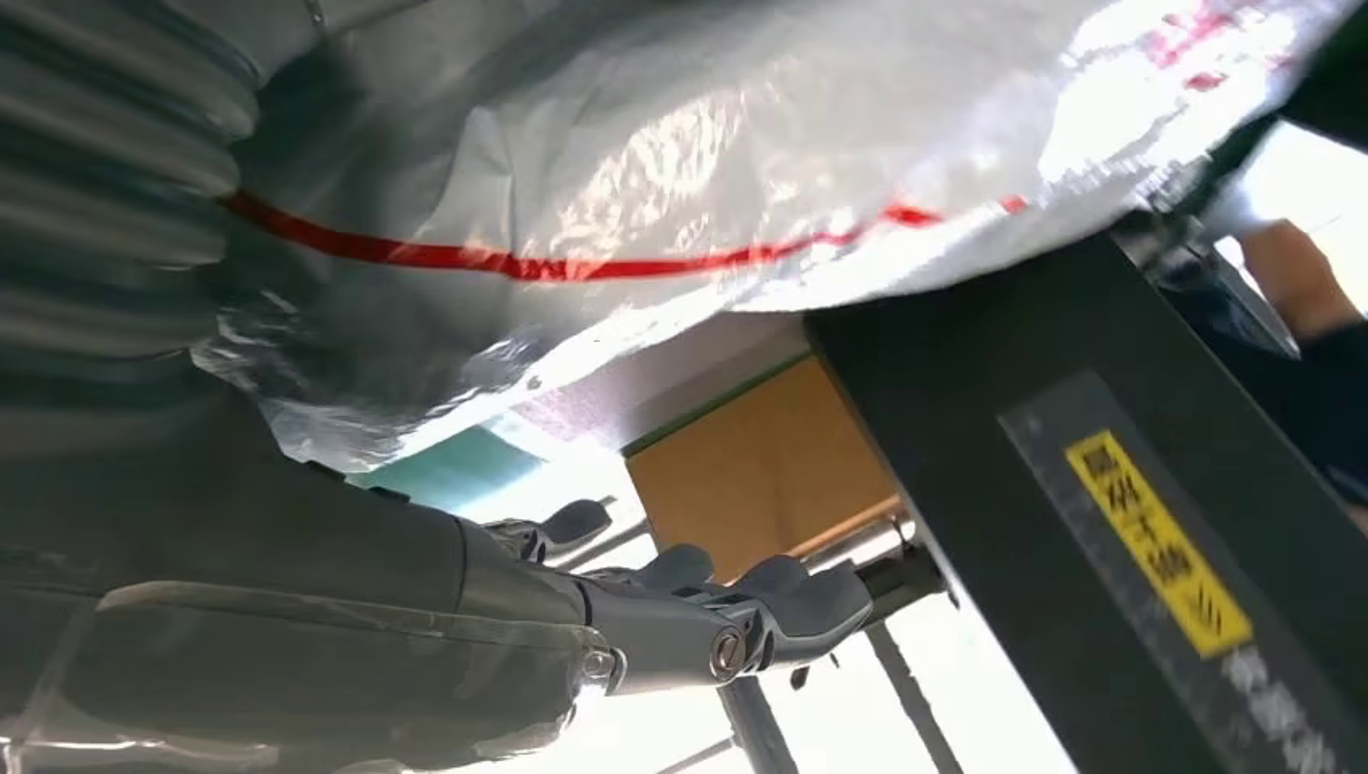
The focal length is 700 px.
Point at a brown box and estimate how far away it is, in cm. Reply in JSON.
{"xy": [767, 468], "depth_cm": 50.9}
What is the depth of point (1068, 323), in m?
0.332
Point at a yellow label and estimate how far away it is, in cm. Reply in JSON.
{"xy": [1157, 544], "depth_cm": 29.2}
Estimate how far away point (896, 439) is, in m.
0.338
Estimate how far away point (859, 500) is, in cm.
48.2
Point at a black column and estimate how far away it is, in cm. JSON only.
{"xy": [1065, 534], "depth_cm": 30.2}
